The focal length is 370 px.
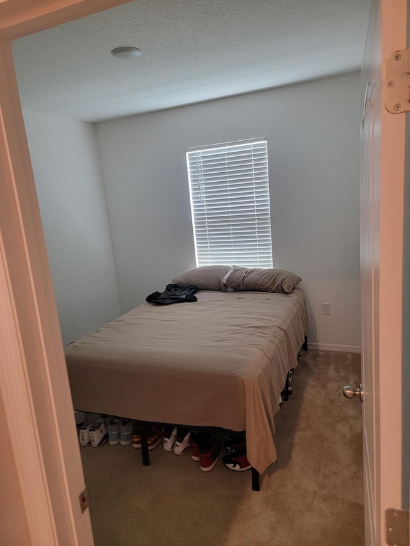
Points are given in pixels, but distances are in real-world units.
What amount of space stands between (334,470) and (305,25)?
2566 mm

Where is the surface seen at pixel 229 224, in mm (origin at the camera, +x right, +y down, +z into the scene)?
(263, -520, 3916)

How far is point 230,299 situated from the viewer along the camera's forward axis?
335 cm

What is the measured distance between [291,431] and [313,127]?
2.61m

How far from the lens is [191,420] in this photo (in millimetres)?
2043

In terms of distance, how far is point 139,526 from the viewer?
5.98 feet

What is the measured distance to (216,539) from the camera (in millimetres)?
1714

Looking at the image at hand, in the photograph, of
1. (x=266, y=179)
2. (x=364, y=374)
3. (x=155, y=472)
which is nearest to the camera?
(x=364, y=374)

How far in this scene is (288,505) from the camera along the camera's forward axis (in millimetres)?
1867

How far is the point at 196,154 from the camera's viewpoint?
12.8ft

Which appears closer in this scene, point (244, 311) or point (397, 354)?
point (397, 354)

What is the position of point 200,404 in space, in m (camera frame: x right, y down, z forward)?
(-0.03, 0.72, 2.01)

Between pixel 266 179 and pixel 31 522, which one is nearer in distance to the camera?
pixel 31 522

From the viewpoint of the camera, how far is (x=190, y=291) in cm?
365

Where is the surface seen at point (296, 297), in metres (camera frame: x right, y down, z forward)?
(0.83, 0.23, 3.32)

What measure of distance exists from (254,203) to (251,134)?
0.67 metres

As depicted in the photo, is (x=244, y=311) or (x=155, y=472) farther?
(x=244, y=311)

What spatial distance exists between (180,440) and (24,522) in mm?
1576

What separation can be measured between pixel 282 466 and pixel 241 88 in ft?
10.0

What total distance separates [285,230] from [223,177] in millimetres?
852

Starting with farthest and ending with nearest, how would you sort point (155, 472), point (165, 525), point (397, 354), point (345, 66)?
point (345, 66) > point (155, 472) > point (165, 525) > point (397, 354)

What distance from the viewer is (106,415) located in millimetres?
2322

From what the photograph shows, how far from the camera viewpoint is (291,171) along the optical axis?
354cm
